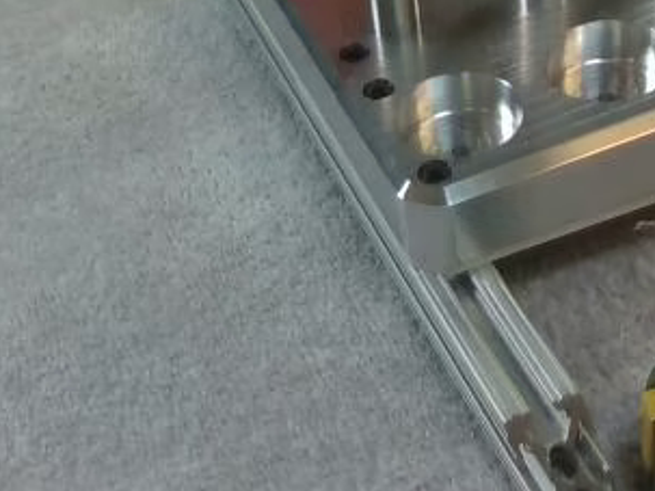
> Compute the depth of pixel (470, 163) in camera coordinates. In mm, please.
Approx. 394mm.
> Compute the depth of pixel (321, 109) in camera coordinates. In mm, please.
Approx. 453mm.
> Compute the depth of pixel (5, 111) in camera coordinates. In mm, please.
Approx. 537mm.
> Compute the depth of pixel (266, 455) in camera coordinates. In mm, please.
Approx. 397mm.
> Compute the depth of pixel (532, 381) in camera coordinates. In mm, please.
Approx. 376mm.
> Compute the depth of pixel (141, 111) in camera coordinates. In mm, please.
Approx. 524mm.
